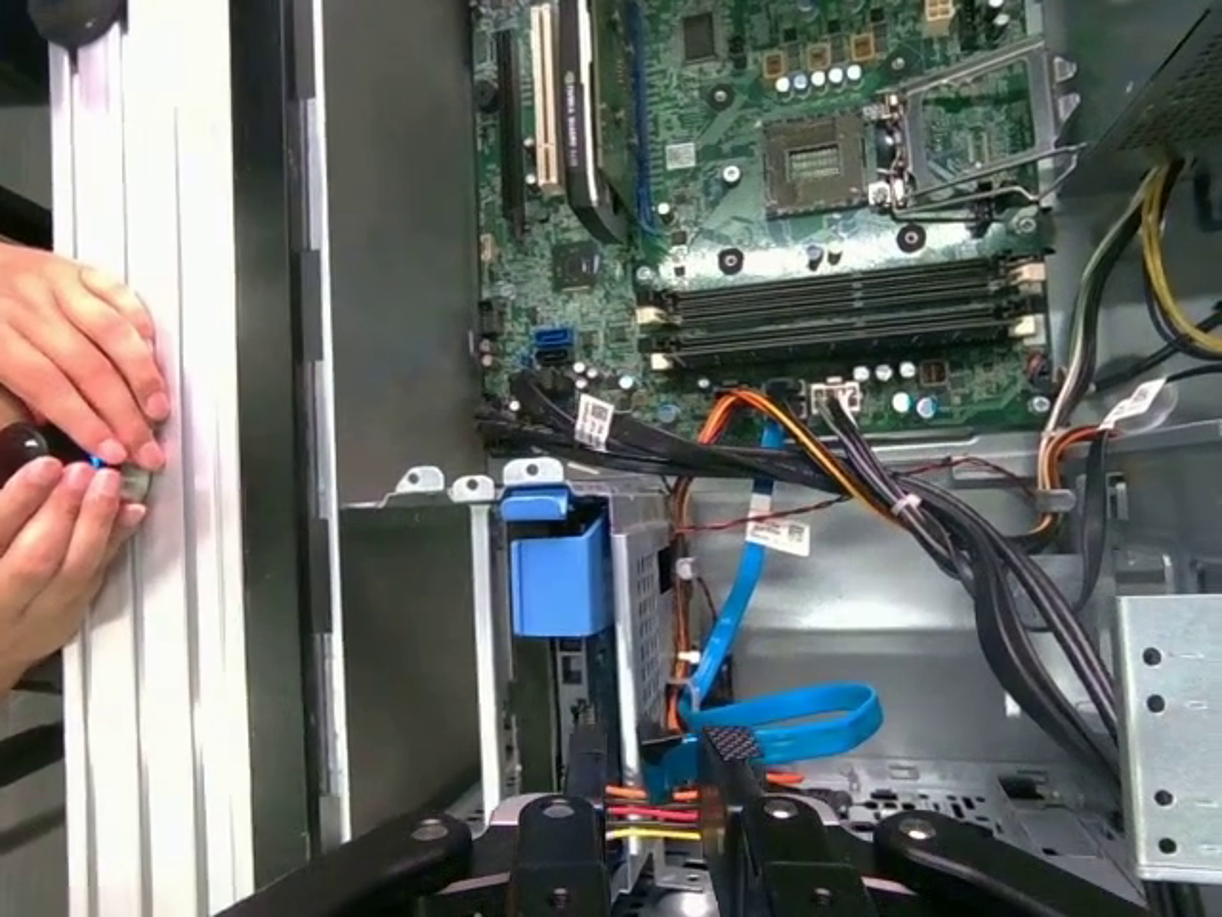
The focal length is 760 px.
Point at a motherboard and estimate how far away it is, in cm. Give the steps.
Pixel: (774, 195)
Edges: (480, 218), (1047, 218)
Size in pixels = 1047 - 480 = 567 px
True size ~ 24.8 cm
Depth = focal length * true size / size in pixels = 760 * 24.8 / 567 = 33.2 cm
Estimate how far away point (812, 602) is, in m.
0.34
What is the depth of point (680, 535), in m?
0.28
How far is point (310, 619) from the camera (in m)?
0.21
